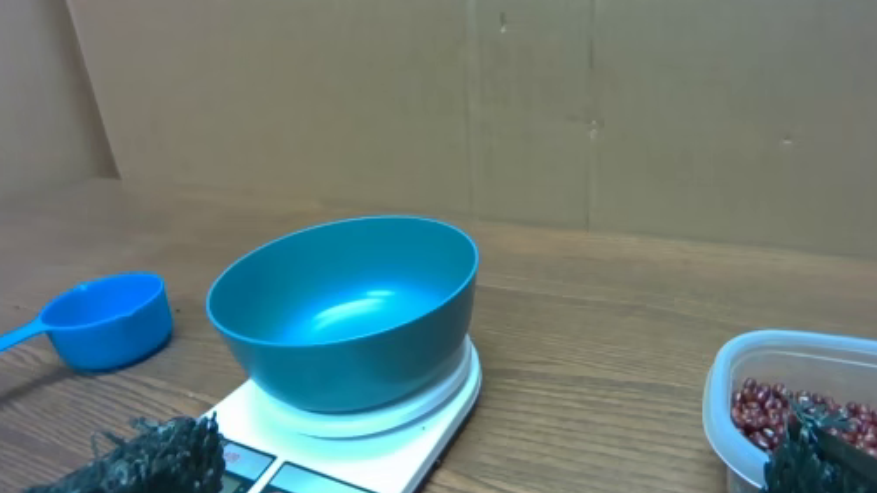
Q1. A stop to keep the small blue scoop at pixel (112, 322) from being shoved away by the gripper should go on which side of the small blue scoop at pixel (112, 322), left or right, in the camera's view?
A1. left

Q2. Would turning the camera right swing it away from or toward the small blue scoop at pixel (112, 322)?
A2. away from

